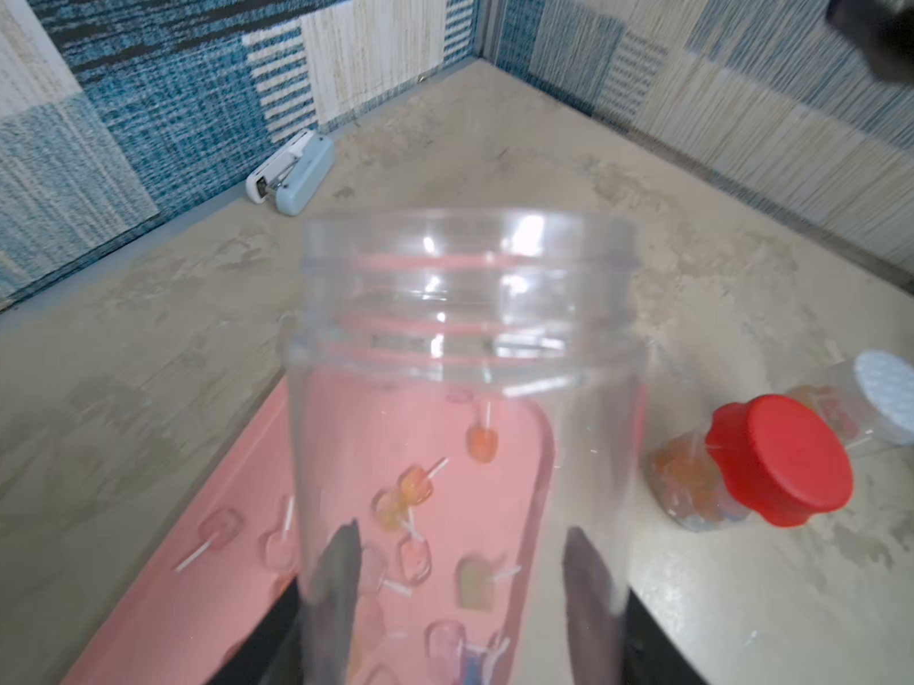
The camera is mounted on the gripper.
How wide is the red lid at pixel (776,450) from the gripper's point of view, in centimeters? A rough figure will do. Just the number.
7
